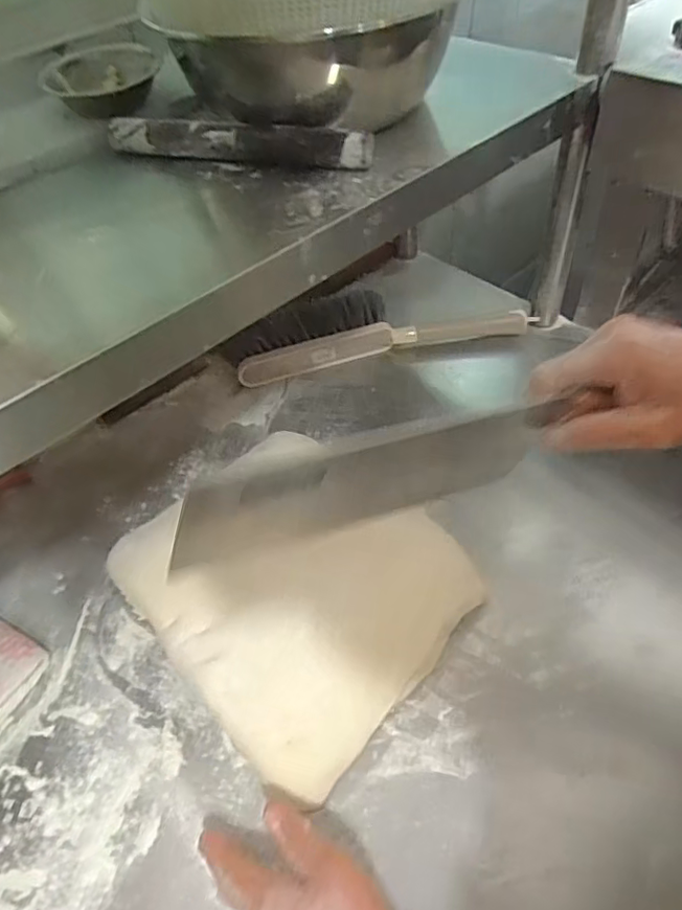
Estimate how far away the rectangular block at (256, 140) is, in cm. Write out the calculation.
Edge pixels: (107, 134), (373, 152)
True size across the line of sight ~ 22.8 cm
Size in the image = sqrt((373 - 107)**2 + (152 - 134)**2) = 267 px
Focal length ~ 600 px
Depth = focal length * true size / size in the image = 600 * 22.8 / 267 = 51.2 cm
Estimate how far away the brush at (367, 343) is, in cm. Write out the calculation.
Edge pixels: (236, 371), (526, 313)
True size across the line of sight ~ 37.8 cm
Size in the image = sqrt((526 - 236)**2 + (371 - 313)**2) = 296 px
Depth = focal length * true size / size in the image = 600 * 37.8 / 296 = 76.6 cm
